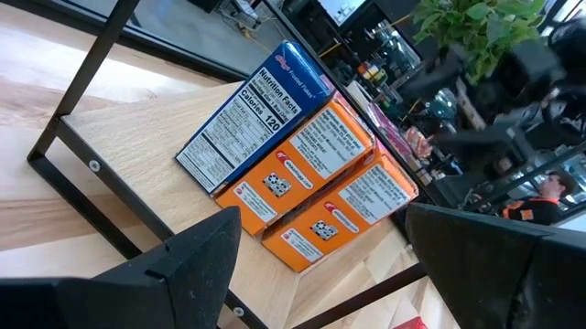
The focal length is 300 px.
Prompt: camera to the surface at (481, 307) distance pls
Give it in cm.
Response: 6.9 cm

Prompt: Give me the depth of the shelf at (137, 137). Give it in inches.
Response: 8.3 in

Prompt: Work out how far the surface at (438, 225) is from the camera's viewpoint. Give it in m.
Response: 0.085 m

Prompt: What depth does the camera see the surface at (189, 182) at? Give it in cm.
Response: 21.8 cm

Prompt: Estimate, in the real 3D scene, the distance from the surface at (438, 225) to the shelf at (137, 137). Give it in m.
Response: 0.201 m

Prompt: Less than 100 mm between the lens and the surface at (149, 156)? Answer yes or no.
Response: no

